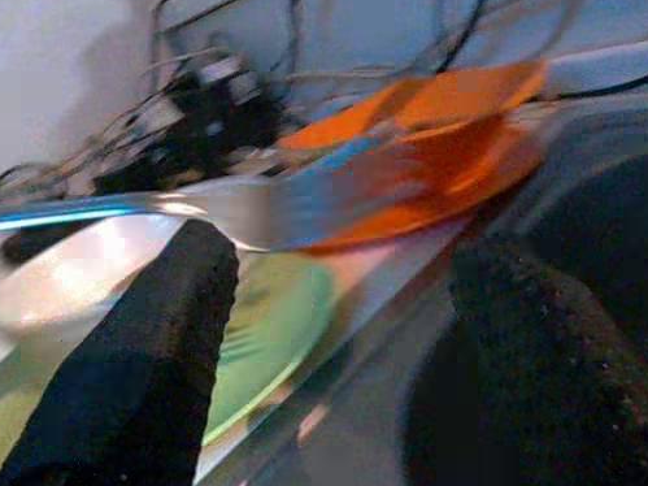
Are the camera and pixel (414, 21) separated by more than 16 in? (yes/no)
yes
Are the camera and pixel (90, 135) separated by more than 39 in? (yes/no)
no
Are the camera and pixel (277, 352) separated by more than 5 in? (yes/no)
yes
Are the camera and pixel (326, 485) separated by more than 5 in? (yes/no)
yes
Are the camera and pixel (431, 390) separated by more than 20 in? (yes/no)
no
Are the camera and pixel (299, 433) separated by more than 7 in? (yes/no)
yes
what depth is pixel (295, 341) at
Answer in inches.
9.8
